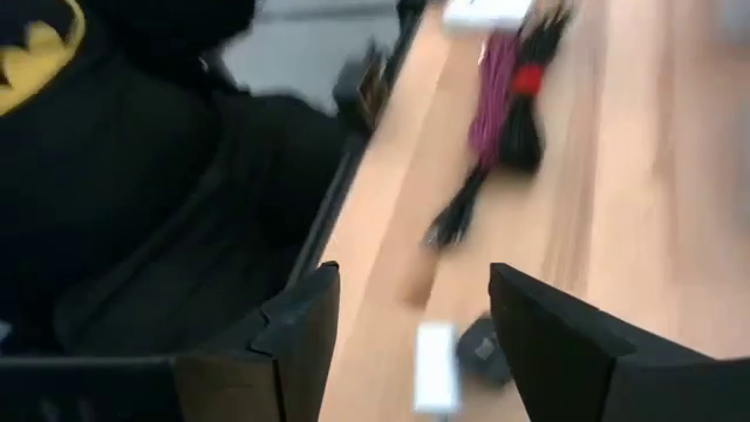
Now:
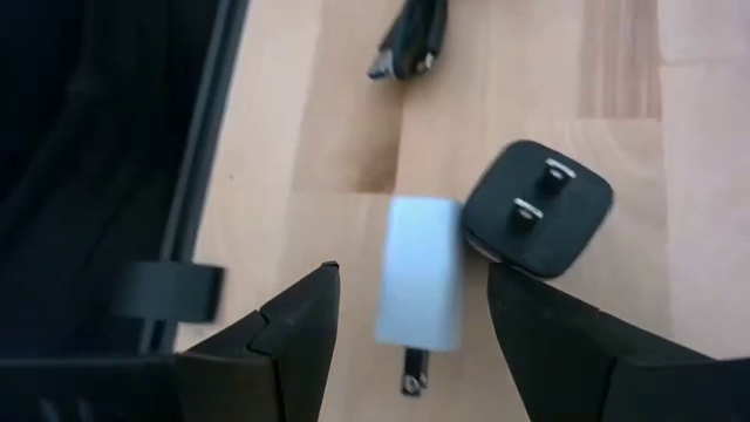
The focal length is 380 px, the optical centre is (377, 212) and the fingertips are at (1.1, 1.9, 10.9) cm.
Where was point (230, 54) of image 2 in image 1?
[343, 191]
